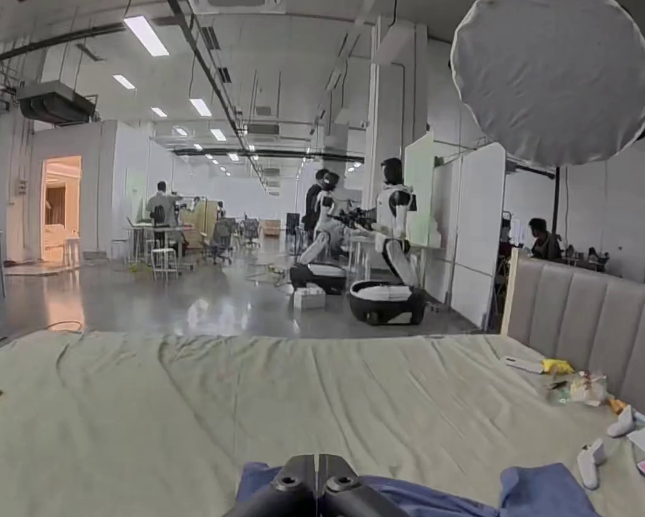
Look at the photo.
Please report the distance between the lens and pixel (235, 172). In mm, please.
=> Depth: 7597 millimeters.
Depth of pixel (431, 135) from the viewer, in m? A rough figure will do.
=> Roughly 4.14 meters.
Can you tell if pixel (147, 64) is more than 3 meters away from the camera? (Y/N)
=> Y
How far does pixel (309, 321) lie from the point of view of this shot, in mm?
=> Looks like 3283 millimeters.
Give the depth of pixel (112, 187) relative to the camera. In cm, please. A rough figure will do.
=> 627 centimeters.
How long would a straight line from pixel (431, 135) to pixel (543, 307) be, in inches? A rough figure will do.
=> Roughly 137 inches.
